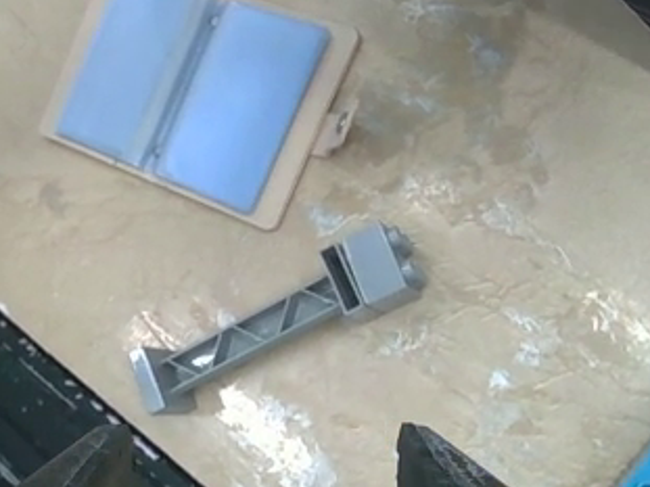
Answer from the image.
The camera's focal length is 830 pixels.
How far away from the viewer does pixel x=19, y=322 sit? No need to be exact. 45 centimetres
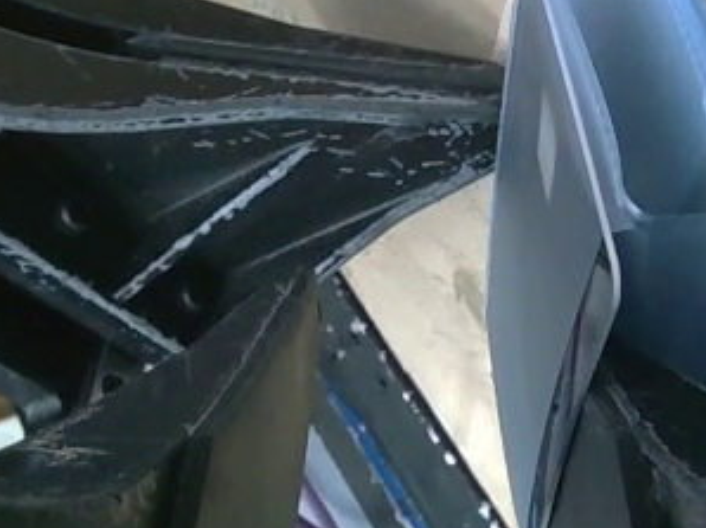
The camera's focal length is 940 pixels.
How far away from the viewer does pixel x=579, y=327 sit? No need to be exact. 11 centimetres
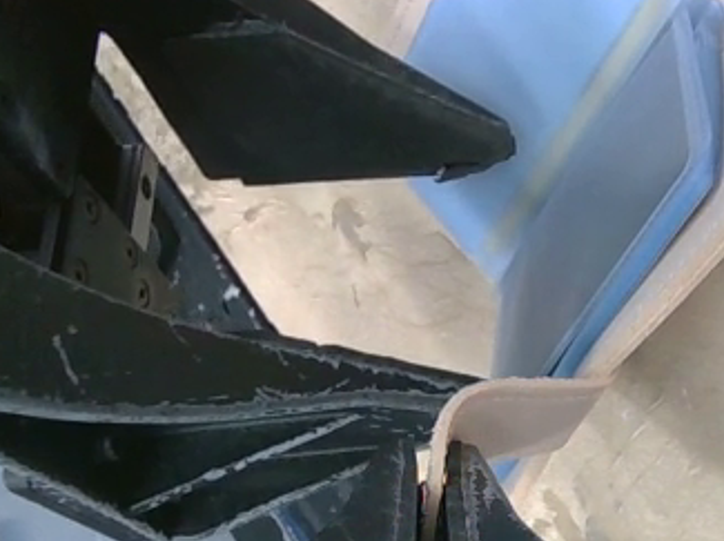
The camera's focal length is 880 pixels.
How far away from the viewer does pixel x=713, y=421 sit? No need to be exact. 20 centimetres
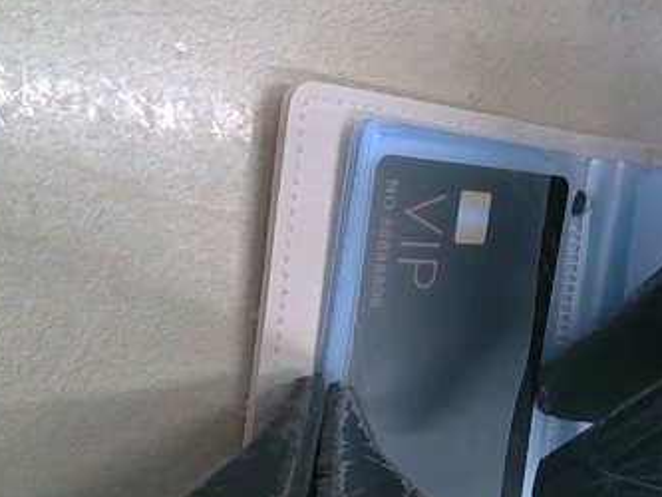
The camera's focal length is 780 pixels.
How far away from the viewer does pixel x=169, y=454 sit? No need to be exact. 14 centimetres
